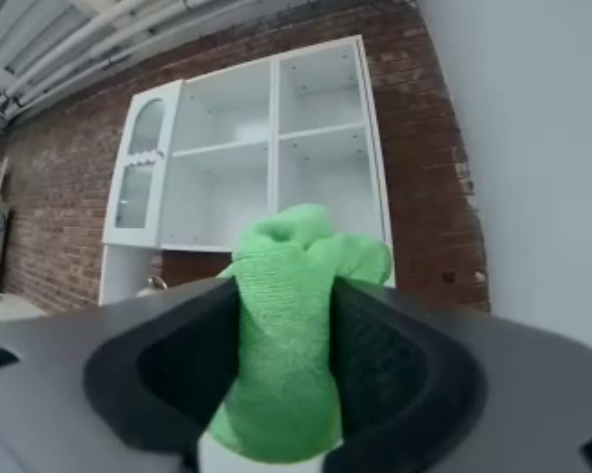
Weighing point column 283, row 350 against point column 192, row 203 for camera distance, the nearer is point column 283, row 350.
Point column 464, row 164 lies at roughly 865mm from the camera.
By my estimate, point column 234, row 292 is 100mm from the camera.
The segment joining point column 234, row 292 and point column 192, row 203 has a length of 1013mm.
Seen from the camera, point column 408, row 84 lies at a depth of 934mm.
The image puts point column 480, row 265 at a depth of 843mm.
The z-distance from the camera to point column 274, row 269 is 100mm.
